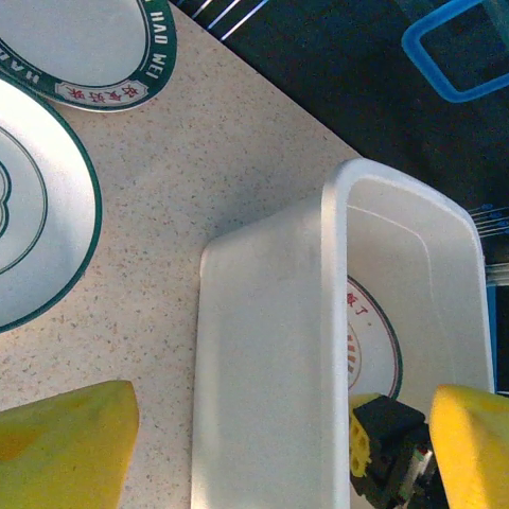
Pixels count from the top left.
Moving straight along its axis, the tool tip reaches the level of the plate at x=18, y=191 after 0.206m.
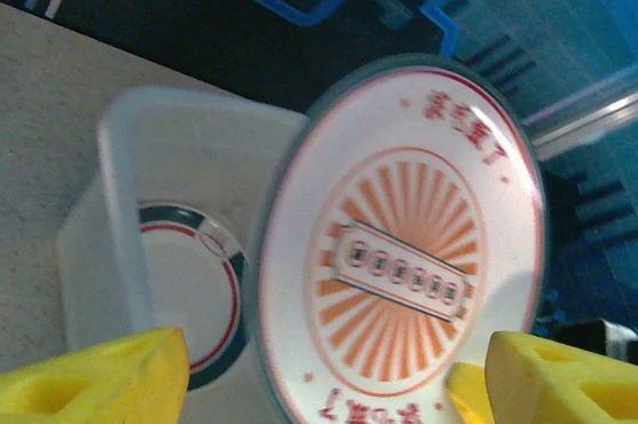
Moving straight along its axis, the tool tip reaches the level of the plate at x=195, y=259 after 0.301m.
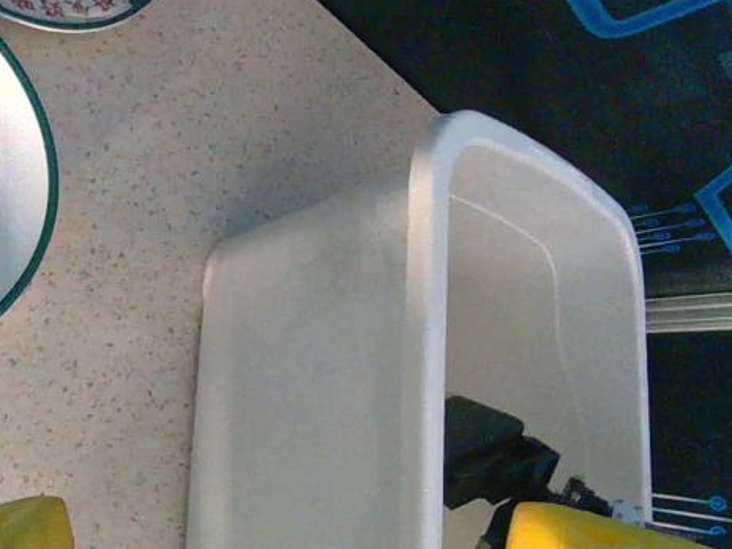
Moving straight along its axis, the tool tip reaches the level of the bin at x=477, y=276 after 0.330m.
